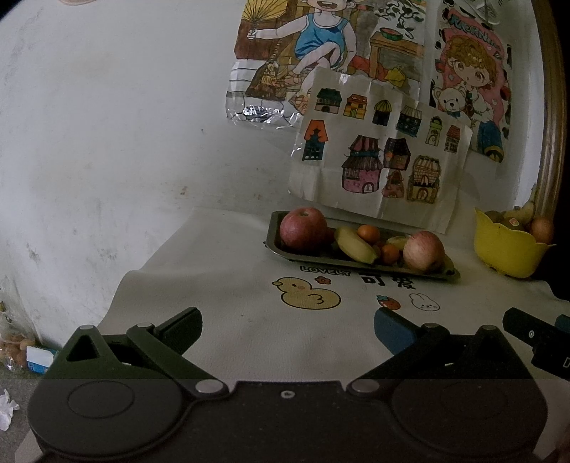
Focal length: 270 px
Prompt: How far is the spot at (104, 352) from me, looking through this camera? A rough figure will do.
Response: Maybe 7 cm.

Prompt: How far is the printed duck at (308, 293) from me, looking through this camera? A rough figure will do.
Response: Maybe 28 cm.

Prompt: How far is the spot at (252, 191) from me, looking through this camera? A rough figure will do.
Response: Maybe 50 cm.

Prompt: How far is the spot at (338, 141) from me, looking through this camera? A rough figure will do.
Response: Maybe 47 cm.

